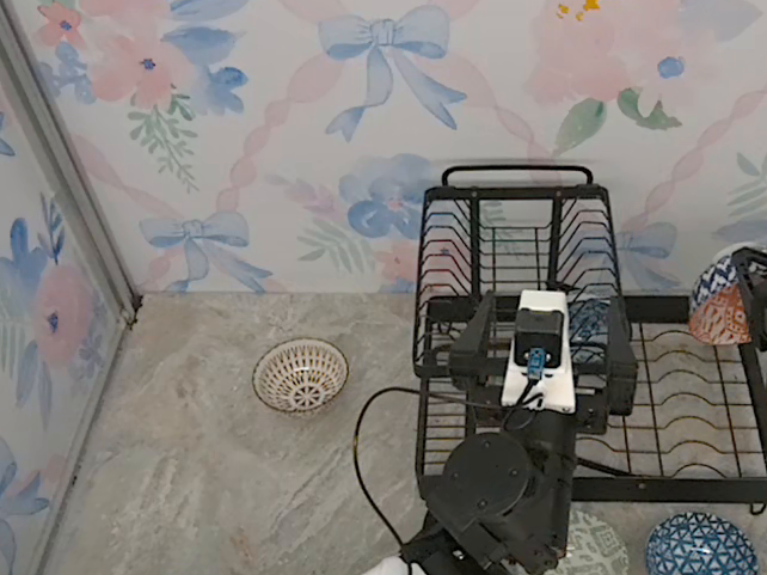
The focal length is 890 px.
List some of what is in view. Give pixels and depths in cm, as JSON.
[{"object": "dark blue patterned bowl", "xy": [697, 561], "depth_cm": 96.7}, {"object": "white lattice bowl", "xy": [290, 374], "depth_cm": 111.0}]
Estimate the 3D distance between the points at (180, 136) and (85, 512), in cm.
45.5
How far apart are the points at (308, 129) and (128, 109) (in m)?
0.205
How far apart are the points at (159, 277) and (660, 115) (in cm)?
71.1
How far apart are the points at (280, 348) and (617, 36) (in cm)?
53.7
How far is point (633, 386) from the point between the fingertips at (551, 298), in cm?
10.1
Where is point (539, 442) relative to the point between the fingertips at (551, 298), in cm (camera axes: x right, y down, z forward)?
-1.2, 10.9, -7.2
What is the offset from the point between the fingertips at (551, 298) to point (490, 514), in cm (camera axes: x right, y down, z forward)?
-4.6, 14.7, -16.2
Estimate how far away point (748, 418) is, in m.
1.085
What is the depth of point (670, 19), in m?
0.957
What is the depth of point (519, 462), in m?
0.545
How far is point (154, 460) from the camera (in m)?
1.063
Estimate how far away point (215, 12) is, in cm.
95.0
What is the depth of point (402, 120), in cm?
105.1
